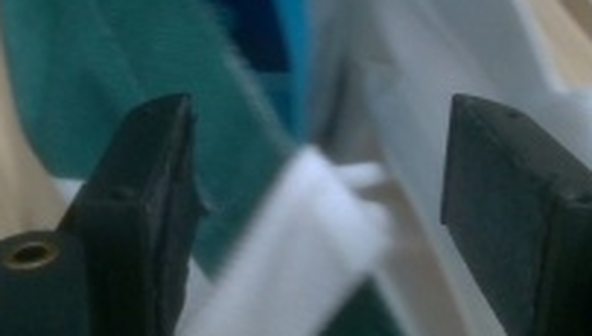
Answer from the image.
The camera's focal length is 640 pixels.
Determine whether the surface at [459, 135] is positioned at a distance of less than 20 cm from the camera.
yes

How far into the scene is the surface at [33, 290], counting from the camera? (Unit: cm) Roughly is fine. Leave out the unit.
6

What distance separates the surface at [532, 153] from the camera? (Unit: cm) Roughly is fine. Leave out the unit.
8

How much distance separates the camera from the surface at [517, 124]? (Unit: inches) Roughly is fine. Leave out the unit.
4

